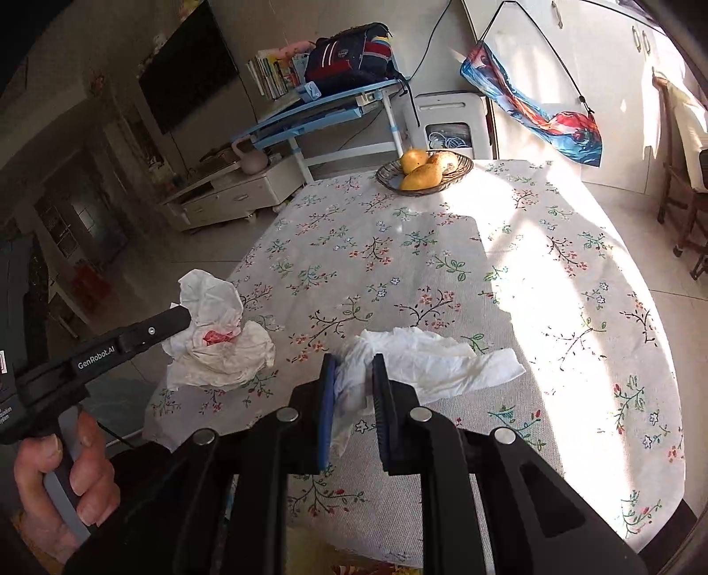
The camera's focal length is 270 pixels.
I wonder if the plain white tissue located at (424, 358) is further away from the camera than the red-stained white tissue wad located at (221, 349).
Answer:
no
Which is further off, the floral-clothed tabletop located at (442, 247) or pixel (558, 165)?
Answer:
pixel (558, 165)
How far is pixel (466, 305) from where the picture was taken? In centimeters, please.
Answer:
about 20.6 centimeters
